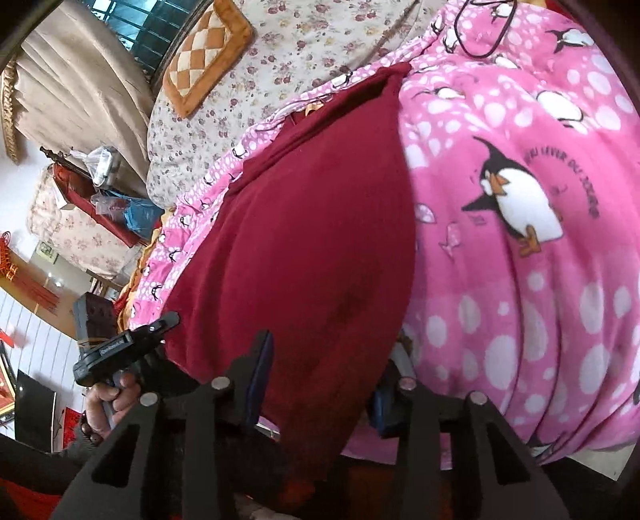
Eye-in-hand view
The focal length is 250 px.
Which object lies further away from the lens, pixel [407, 427] or pixel [319, 81]?
pixel [319, 81]

Please compare pixel [137, 235] and pixel [344, 439] and say which is nearer to the camera.
pixel [344, 439]

does pixel [437, 199] exceed 5 cm in distance from the camera
(yes/no)
yes

In this picture, how far from the camera is pixel [313, 453]? Round it.
around 9 cm

If I drew a straight line from pixel [344, 439] to pixel [407, 427], how long would it be? Round it.
around 4 cm

What depth does the camera see pixel [431, 380] at? Round it.
around 9 cm

What is the direct line distance between pixel [319, 81] and pixel [313, 453]? Round it.
around 56 cm

